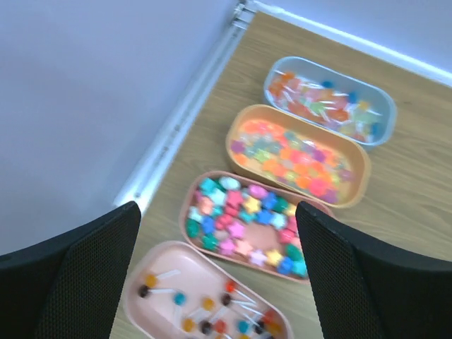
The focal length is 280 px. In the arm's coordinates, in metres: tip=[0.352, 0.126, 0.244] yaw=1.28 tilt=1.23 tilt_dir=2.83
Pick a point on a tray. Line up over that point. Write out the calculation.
Tray: pixel (186, 272)
Where the gripper would land: (212, 246)
Offset right in the picture ~ -0.033 m
Offset up in the picture ~ -0.031 m
Picture right, in the arm's axes = (cos(yaw), sin(yaw)) = (cos(1.28), sin(1.28)) = (0.287, 0.958)
Picture up, in the arm's axes = (-sin(yaw), cos(yaw)) = (-0.958, 0.287)
Move = offset right * picture right + offset up * picture up = -0.033 * (0.287, 0.958) + (-0.031) * (-0.958, 0.287) = (0.020, -0.041) m
New position = tip + move = (0.352, 0.126) + (0.020, -0.041) = (0.372, 0.085) m
Distance to move = sqrt(0.020**2 + (-0.041)**2) = 0.046 m
Lined up to begin with (within 0.02 m)? 0.046 >= 0.02, so no
